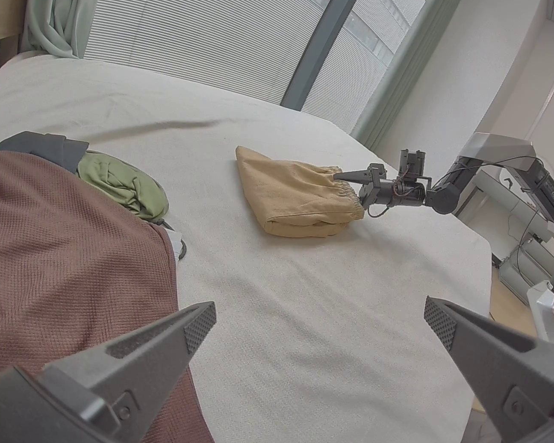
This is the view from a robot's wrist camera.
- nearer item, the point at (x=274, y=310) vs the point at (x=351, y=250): The point at (x=274, y=310).
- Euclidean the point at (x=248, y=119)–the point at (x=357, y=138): 56 in.
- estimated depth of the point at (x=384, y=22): 46 in.
